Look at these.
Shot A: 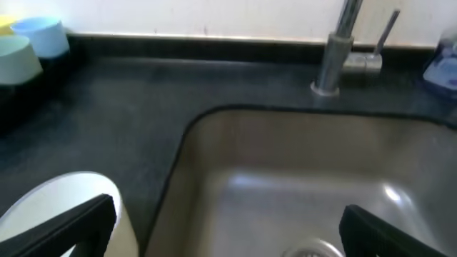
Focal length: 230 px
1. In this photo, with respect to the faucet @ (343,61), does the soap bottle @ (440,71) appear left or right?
Right.
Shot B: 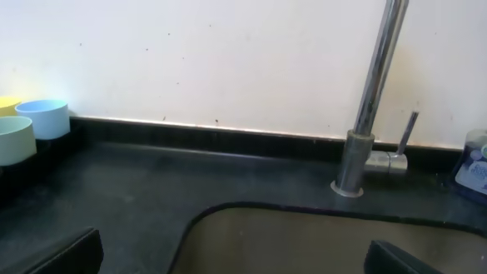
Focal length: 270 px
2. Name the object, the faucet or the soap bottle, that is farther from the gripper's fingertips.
The soap bottle.
